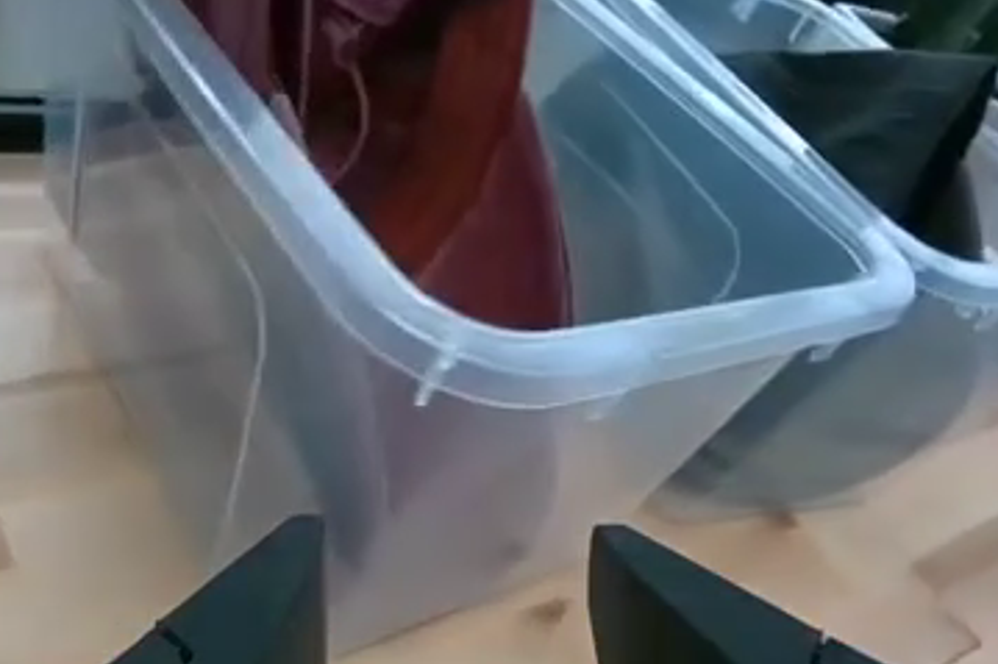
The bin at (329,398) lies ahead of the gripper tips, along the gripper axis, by ten centimetres.
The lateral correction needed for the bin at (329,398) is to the left.
